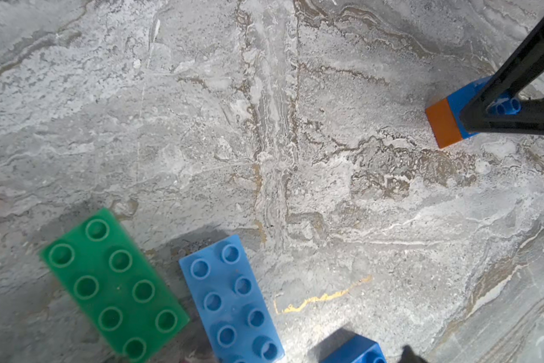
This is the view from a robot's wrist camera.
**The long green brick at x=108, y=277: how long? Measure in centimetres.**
around 6.2 cm

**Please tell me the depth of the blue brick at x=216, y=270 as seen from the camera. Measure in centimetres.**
around 14.4 cm

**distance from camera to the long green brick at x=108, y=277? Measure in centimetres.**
around 12.7 cm

